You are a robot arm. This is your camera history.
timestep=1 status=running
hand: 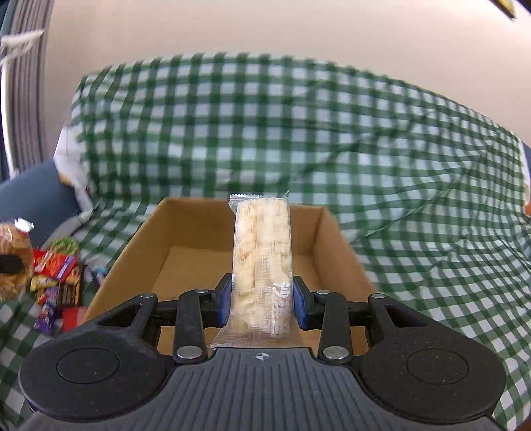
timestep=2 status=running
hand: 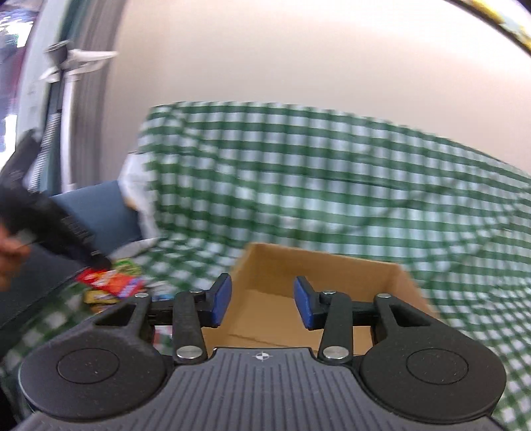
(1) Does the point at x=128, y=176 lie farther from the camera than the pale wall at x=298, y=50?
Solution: no
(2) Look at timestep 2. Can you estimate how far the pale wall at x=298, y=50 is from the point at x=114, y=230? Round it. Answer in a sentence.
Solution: The distance from the point at x=114, y=230 to the pale wall at x=298, y=50 is 80 cm.
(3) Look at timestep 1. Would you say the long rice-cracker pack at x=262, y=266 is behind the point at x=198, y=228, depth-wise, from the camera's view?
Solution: no
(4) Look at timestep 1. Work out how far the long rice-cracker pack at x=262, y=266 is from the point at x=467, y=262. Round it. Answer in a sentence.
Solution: The straight-line distance between the long rice-cracker pack at x=262, y=266 and the point at x=467, y=262 is 68 cm.
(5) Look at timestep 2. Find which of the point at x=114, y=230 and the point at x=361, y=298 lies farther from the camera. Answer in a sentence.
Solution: Depth comparison of the point at x=114, y=230 and the point at x=361, y=298: the farther is the point at x=114, y=230.
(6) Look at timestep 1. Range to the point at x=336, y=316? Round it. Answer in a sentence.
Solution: The point at x=336, y=316 appears at a camera distance of 8 cm.
